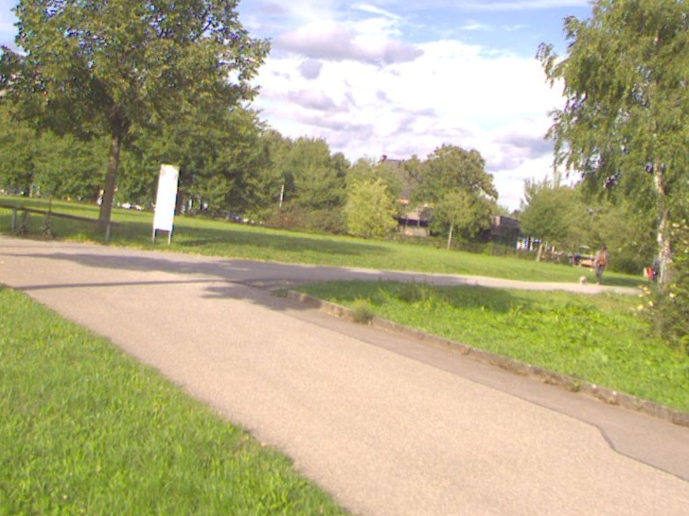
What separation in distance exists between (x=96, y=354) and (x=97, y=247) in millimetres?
12911

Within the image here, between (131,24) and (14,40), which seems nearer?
(131,24)

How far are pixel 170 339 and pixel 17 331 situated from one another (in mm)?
1513

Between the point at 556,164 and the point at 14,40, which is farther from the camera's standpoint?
the point at 556,164

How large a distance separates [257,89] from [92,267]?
8402 millimetres

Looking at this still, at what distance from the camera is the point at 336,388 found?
7.96 metres

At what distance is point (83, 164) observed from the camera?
2434 inches

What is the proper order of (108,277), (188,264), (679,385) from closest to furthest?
(679,385), (108,277), (188,264)

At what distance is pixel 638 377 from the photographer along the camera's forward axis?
11108mm

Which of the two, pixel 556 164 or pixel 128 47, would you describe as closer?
pixel 128 47

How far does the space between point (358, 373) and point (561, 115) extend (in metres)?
26.8

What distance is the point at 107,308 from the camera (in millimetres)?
10943

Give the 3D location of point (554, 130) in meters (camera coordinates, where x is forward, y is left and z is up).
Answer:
(34.16, -7.40, 4.43)

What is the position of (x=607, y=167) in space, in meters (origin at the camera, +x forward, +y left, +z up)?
(34.25, -9.28, 3.13)

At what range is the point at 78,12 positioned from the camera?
2058 centimetres

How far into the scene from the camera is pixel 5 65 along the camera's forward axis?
2090 centimetres

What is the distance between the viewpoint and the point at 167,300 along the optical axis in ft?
40.8

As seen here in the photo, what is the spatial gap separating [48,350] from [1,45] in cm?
1425

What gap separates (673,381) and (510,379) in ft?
7.93

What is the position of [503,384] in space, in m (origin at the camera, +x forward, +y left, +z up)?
(9.27, -1.50, -1.17)

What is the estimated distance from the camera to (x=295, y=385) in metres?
7.90

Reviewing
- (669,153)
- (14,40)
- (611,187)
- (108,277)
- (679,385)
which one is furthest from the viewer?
(611,187)

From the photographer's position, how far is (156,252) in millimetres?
21688
